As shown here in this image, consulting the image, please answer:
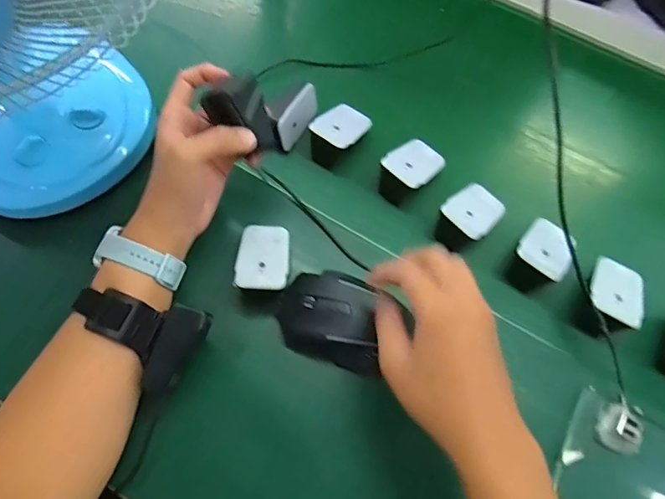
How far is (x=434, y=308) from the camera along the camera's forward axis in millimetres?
317

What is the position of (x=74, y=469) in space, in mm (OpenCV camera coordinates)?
(-191, 162, 341)

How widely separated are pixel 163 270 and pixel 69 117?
183mm

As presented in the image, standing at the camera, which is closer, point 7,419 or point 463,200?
point 7,419

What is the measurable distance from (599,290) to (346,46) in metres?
0.584

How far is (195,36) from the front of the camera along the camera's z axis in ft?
1.935

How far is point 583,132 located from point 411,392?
65.5 centimetres

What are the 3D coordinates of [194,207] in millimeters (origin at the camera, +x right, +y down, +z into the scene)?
(-116, -35, 392)

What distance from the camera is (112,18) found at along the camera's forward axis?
395 millimetres

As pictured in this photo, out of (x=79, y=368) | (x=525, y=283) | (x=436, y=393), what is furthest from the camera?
(x=525, y=283)

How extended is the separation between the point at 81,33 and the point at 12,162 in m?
0.132

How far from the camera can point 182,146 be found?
1.181 ft

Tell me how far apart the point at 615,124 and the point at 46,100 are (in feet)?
2.515

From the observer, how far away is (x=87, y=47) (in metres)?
0.401

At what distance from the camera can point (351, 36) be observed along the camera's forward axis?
0.811 m

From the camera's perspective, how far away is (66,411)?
34.2 cm

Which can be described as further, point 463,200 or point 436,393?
point 463,200

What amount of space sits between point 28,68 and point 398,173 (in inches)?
13.21

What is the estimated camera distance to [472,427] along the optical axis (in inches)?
11.50

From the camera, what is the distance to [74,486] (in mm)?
341

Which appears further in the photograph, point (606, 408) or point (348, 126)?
point (348, 126)

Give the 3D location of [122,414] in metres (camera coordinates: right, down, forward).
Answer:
(-0.165, 0.129, 0.364)

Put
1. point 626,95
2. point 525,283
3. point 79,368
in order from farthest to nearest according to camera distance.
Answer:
point 626,95 → point 525,283 → point 79,368
